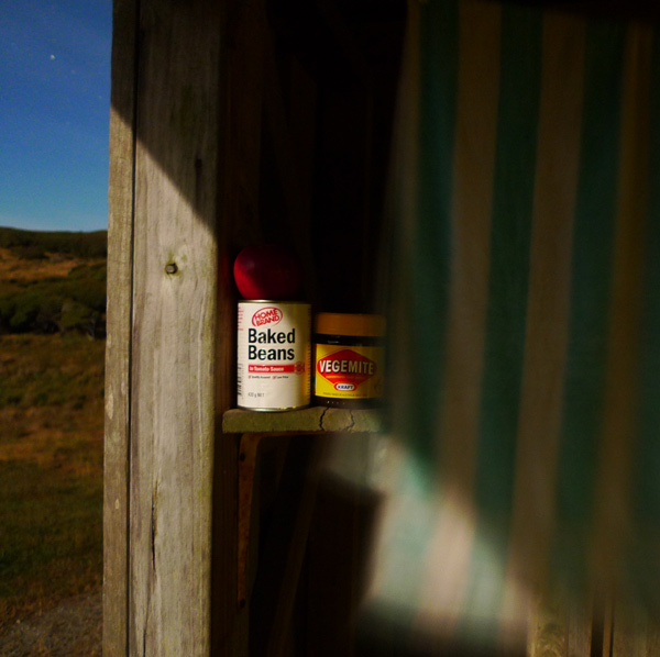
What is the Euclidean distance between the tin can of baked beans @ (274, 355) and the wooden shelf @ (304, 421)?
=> 7.2 centimeters
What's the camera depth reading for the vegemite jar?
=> 79.1 centimeters
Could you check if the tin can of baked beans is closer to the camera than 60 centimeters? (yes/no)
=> No
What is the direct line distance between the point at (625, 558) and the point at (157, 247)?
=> 58.5 centimeters
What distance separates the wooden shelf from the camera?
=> 77.8 centimeters
